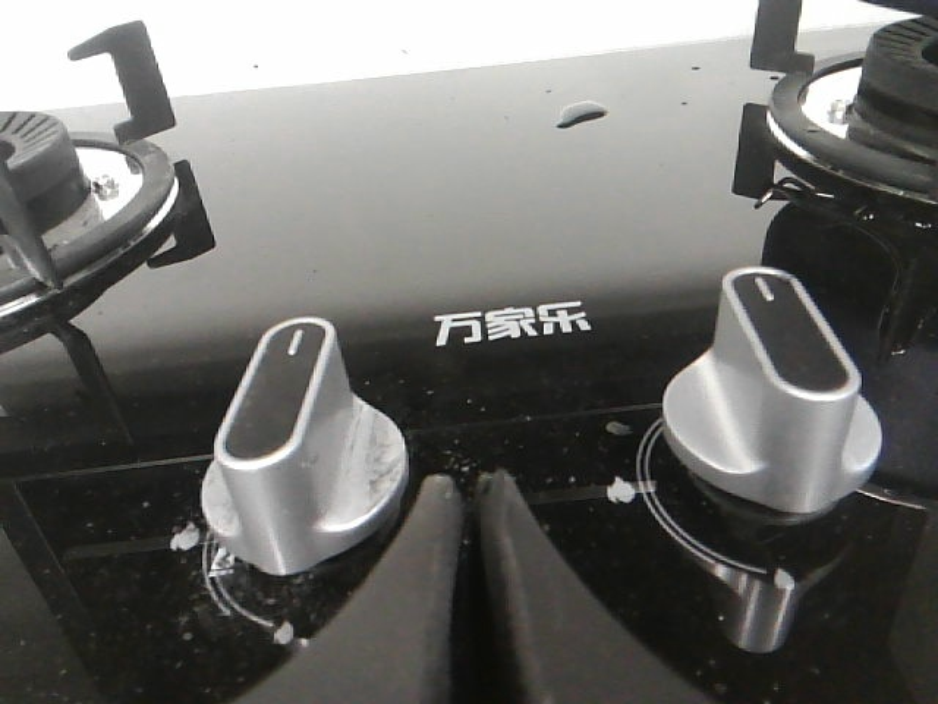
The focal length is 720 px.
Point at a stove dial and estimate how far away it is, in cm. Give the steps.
Position in the image: (770, 421)
Edges: (735, 494), (825, 322)
Apparent span = sqrt((825 - 735)^2 + (494 - 322)^2) = 194 px
Physical span ≈ 4.0 cm
Depth = focal length * physical span / apparent span = 720 * 4.0 / 194 = 14.8 cm
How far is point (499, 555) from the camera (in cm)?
8.1
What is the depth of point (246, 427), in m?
0.14
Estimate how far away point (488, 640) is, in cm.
7.7
